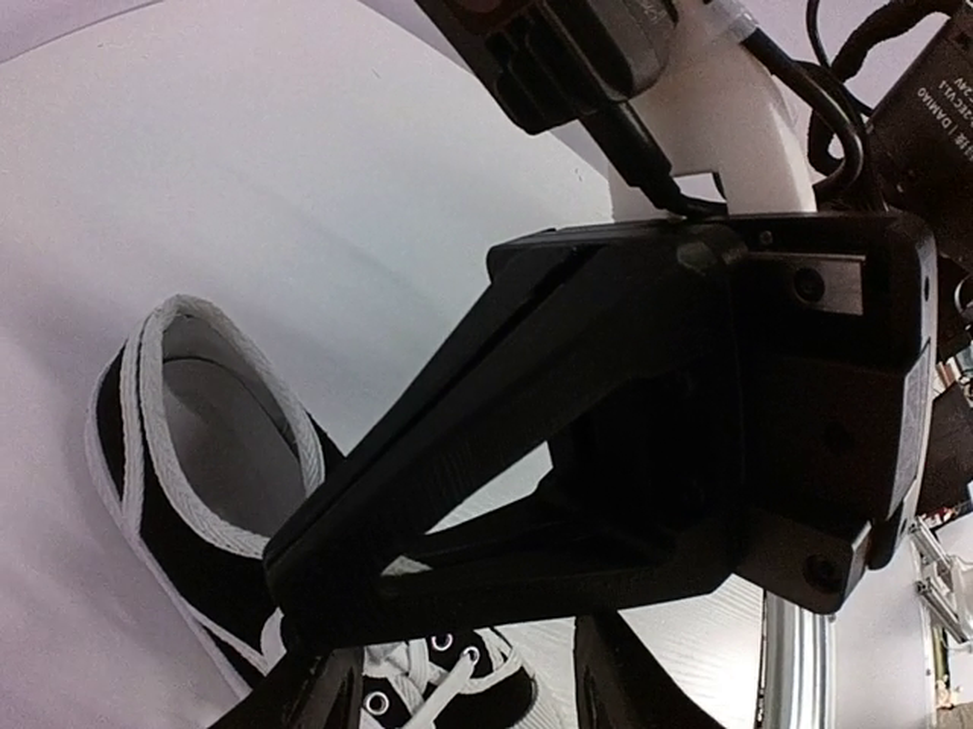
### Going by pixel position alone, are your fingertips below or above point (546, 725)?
In the photo, the fingertips are above point (546, 725).

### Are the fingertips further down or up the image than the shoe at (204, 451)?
In the image, the fingertips appear further down.

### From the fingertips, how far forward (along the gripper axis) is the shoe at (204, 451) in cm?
I'd say 9.1 cm.

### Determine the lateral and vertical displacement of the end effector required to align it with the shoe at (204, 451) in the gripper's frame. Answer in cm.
Go 10.7 cm to the left and 2.7 cm down.

